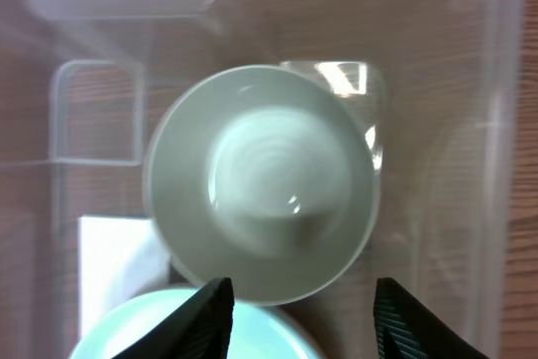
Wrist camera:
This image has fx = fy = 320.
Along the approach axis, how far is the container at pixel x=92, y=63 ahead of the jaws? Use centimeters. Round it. That'd be 18 cm.
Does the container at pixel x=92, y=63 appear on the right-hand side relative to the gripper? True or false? false
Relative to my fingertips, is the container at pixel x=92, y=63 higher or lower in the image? The container at pixel x=92, y=63 is higher in the image.
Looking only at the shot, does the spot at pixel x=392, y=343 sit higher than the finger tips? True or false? False.
